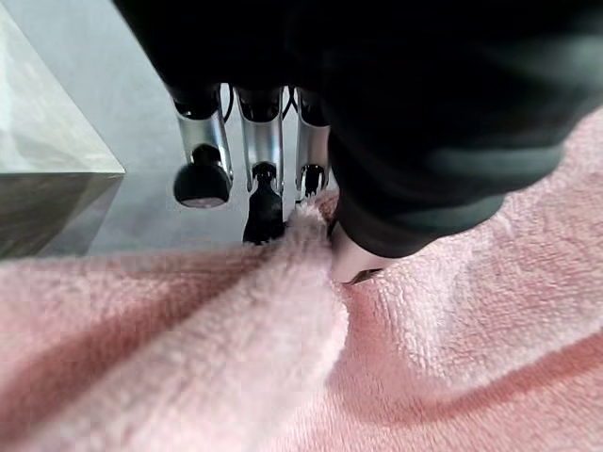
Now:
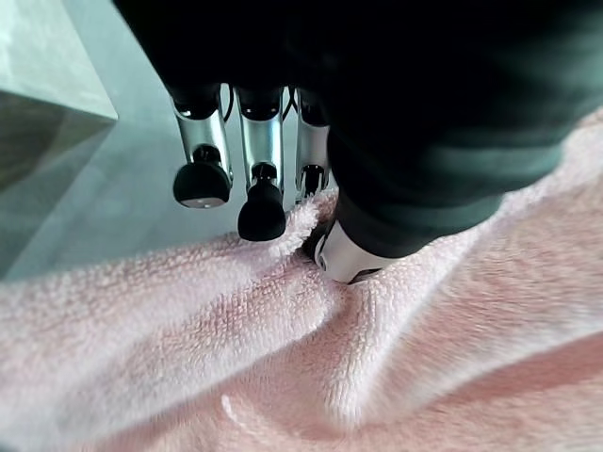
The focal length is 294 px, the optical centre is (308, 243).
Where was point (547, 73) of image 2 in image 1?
on the gripper
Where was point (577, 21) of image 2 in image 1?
on the gripper
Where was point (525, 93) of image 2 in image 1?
on the gripper
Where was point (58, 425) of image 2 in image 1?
out of view
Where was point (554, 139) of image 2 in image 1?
on the gripper
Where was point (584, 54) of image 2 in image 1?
on the gripper
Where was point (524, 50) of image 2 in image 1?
on the gripper
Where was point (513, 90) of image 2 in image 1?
on the gripper
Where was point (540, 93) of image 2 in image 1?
on the gripper
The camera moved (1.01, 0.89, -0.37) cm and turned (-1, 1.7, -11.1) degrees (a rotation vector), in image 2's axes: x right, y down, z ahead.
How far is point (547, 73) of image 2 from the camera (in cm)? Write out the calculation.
In image 1: it moves with the camera, so can't triangulate
Estimated depth ≈ 4.1 cm
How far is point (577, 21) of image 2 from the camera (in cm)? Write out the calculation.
In image 1: it moves with the camera, so can't triangulate
Estimated depth ≈ 3.4 cm
